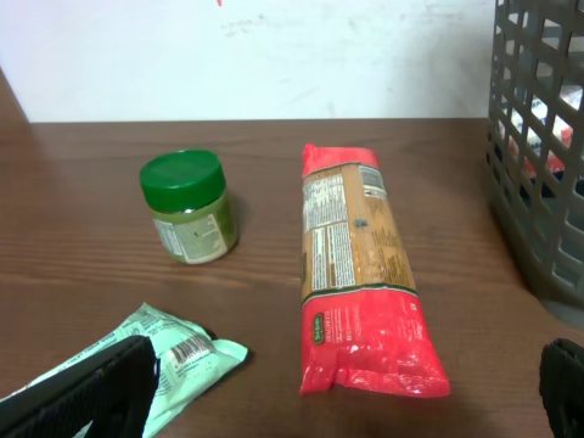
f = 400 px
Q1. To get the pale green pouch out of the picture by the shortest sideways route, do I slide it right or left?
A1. Left

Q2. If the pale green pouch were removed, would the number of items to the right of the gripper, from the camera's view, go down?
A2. No

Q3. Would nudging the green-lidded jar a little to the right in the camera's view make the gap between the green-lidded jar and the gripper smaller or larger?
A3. Smaller

